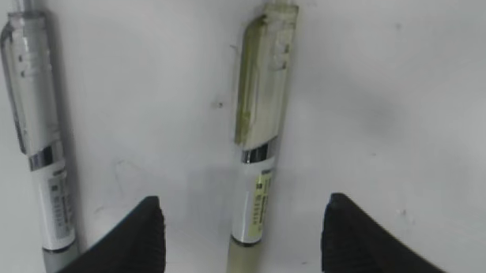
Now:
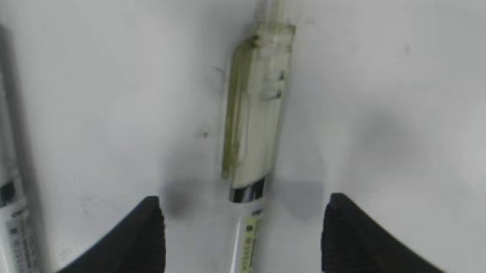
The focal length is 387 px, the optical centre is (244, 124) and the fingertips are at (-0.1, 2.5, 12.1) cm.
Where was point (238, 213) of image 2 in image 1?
[248, 173]
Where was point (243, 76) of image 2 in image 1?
[253, 50]
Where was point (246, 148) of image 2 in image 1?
[256, 114]
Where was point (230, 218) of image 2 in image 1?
[242, 177]
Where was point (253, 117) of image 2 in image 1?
[262, 87]
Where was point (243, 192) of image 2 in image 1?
[254, 153]
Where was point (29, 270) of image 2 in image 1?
[66, 224]
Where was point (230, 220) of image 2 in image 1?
[242, 179]
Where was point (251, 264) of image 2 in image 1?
[261, 220]
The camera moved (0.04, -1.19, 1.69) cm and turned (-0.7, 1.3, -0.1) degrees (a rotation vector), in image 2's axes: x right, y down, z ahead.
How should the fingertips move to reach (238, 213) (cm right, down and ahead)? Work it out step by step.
Same point in image 1: (248, 173)
Lens distortion: small
Corrected for the turn = (248, 173) rotated by (0.7, -1.3, 0.1) degrees = (239, 168)
Shift in y = 168 - 213 = -45 px
Pixels from centre = 168 - 124 = 44 px
Depth = (focal length × move down - pixels from centre × move ahead) / shift = (387 × (-1.19) - 44 × 1.69) / (-45) = (-460.53 - 74.36) / (-45) = -534.89 / (-45) = 11.9 cm
Right of the camera = (x - centre x) × depth / focal length = (238 - 244) × 11.9 / 387 = -0.2 cm
Down from the camera = (y - centre y) × depth / focal length = (213 - 124) × 11.9 / 387 = 2.7 cm
From the fingertips = (right, down, depth) - fingertips = (-0.2, 2.7, 11.9) - (-0.1, 2.5, 12.1) = (-0.1, 0.2, -0.2) cm
Between the fingers? yes
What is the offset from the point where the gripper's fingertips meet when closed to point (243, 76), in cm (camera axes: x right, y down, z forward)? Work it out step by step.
Same point in image 1: (253, 50)
Lens distortion: small
Corrected for the turn = (253, 50) rotated by (0.7, -1.3, 0.1) degrees = (244, 45)
Shift in y = 45 - 76 = -31 px
Pixels from centre = 45 - 124 = -79 px
Depth = (focal length × move down - pixels from centre × move ahead) / shift = (387 × (-1.19) - (-79) × 1.69) / (-31) = (-460.53 - (-133.51)) / (-31) = -327.02 / (-31) = 10.5 cm
Right of the camera = (x - centre x) × depth / focal length = (243 - 244) × 10.5 / 387 = 0.0 cm
Down from the camera = (y - centre y) × depth / focal length = (76 - 124) × 10.5 / 387 = -1.3 cm
From the fingertips = (right, down, depth) - fingertips = (0.0, -1.3, 10.5) - (-0.1, 2.5, 12.1) = (0.1, -3.8, -1.6) cm
Between the fingers? no
